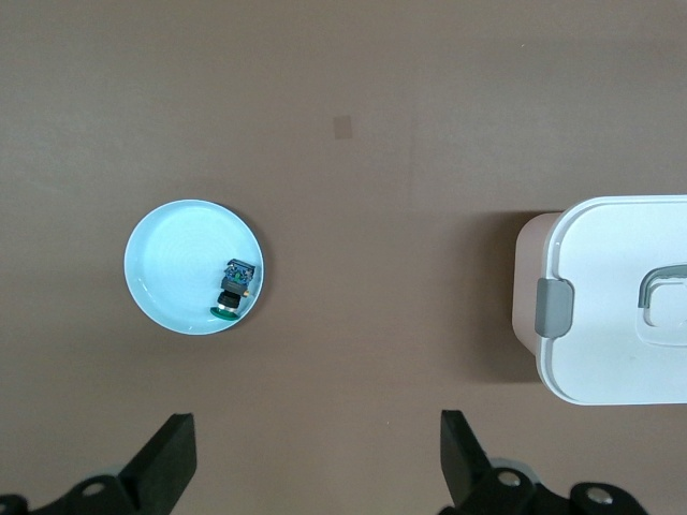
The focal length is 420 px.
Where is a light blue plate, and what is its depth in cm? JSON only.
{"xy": [179, 249], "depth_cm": 56.8}
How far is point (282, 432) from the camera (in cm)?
62.0
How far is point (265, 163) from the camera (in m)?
0.557
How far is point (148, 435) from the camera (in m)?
0.612
